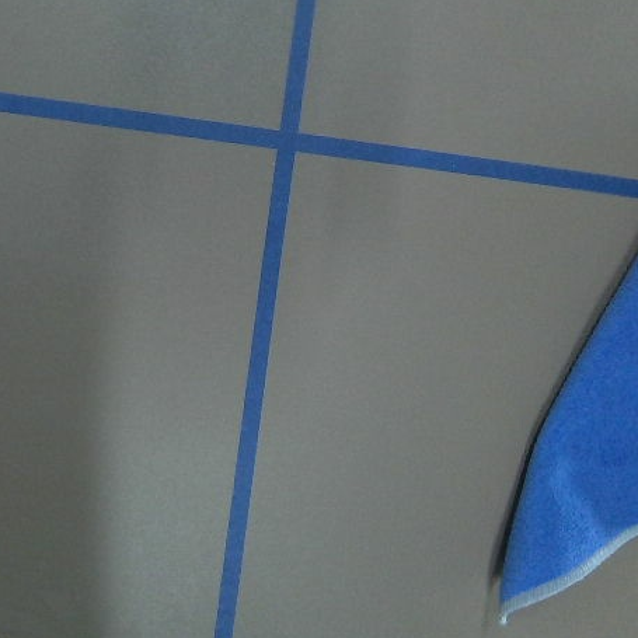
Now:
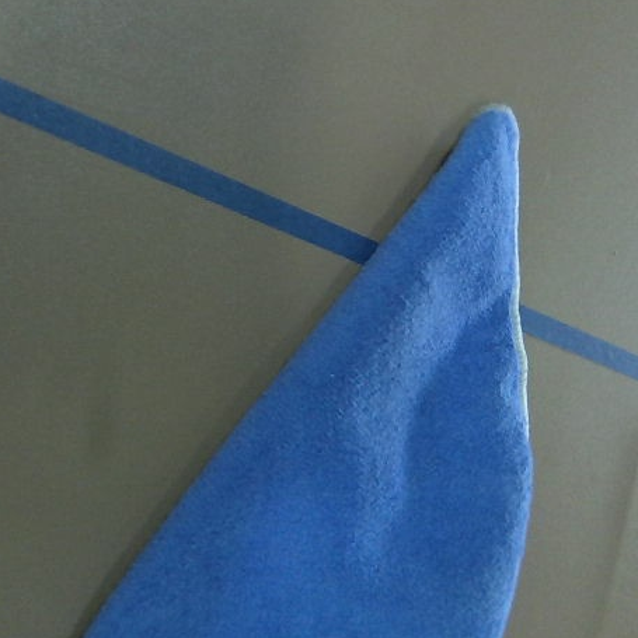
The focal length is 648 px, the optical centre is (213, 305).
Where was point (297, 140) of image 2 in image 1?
[608, 134]
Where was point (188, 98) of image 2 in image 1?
[536, 129]
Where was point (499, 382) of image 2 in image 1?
out of view
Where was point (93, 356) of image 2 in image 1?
[510, 292]
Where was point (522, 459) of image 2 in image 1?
out of view
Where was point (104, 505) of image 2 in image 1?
[531, 372]
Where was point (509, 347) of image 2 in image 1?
out of view
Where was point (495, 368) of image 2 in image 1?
out of view
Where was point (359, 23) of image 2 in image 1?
[637, 43]
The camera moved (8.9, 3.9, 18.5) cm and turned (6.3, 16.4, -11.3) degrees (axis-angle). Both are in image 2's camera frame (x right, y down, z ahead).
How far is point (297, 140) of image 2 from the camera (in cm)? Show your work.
In image 1: (608, 134)
Lens distortion: small
With the camera's turn undone = (608, 134) rotated by (-6.3, -16.4, 11.3) degrees = (398, 277)
Parallax in y = 277 - 140 = 137 px
Pixels from centre = 277 - 305 = -28 px
Depth = (focal length * move down - pixels from centre * move ahead) / parallax = (648 * 3.9 - (-28) * 18.5) / 137 = (2527.2 - (-518)) / 137 = 3045.2 / 137 = 22.2 cm
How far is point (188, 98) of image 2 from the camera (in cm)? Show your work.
In image 1: (536, 129)
Lens distortion: small
With the camera's turn undone = (536, 129) rotated by (-6.3, -16.4, 11.3) degrees = (343, 258)
Parallax in y = 258 - 98 = 160 px
Pixels from centre = 258 - 305 = -47 px
Depth = (focal length * move down - pixels from centre * move ahead) / parallax = (648 * 3.9 - (-47) * 18.5) / 160 = (2527.2 - (-869.5)) / 160 = 3396.7 / 160 = 21.2 cm
